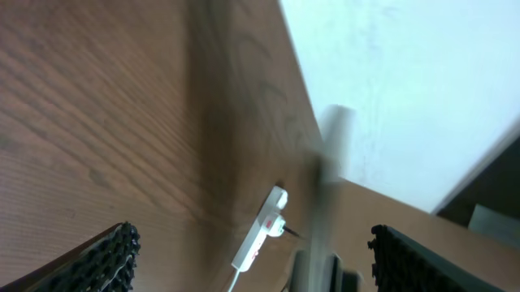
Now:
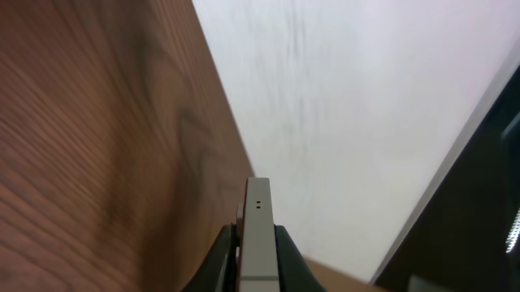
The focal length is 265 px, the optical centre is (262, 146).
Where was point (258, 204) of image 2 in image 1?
moved
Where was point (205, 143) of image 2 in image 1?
[243, 25]
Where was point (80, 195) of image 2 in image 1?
[82, 60]
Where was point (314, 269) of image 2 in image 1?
[369, 197]
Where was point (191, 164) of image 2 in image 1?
[226, 49]
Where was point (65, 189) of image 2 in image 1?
[59, 46]
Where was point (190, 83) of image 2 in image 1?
out of view
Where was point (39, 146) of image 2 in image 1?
out of view
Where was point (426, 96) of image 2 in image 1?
out of view
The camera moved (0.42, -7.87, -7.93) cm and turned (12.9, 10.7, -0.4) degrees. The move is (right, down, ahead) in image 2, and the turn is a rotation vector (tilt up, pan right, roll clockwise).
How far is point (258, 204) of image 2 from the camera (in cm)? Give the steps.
In image 1: it moved, so can't triangulate
Depth by eye ~ 9.0 cm
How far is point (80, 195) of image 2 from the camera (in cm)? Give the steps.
In image 1: (82, 60)
Lens distortion: small
With the camera's turn undone = (82, 60) rotated by (-12.9, -10.7, 0.4) degrees = (11, 113)
Shift in y = 113 - 195 = -82 px
Pixels from centre = 113 - 146 = -33 px
Depth = (focal length * move down - pixels from centre * move ahead) / shift = (265 * (-7.87) - (-33) * (-7.93)) / (-82) = (-2085.55 - 261.69) / (-82) = -2347.24 / (-82) = 28.6 cm
